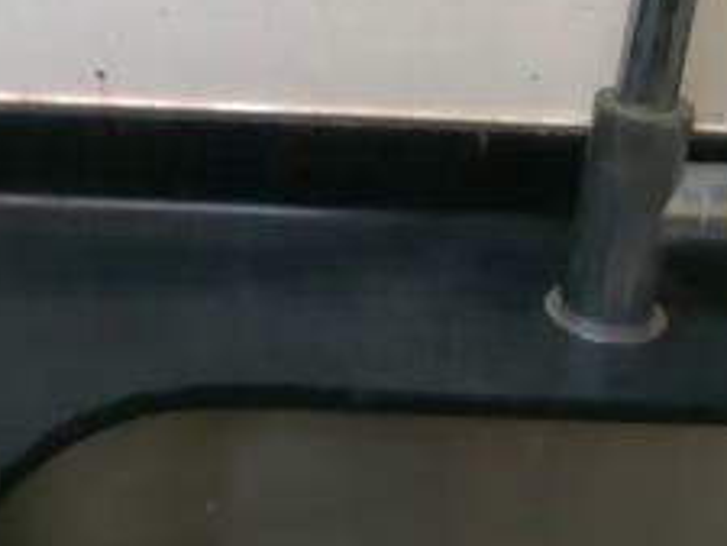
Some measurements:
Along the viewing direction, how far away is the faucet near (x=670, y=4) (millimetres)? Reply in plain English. In this image, the depth of the faucet near (x=670, y=4) is roughly 366 mm.
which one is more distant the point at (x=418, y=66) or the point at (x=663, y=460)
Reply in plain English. Between the point at (x=663, y=460) and the point at (x=418, y=66), the one that lies farther from the camera is the point at (x=418, y=66).
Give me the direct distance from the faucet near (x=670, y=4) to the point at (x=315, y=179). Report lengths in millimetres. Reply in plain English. The segment joining the faucet near (x=670, y=4) and the point at (x=315, y=179) has a length of 187 mm.
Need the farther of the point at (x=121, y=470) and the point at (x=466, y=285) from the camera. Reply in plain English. Of the two, the point at (x=121, y=470) and the point at (x=466, y=285), the farther is the point at (x=466, y=285).
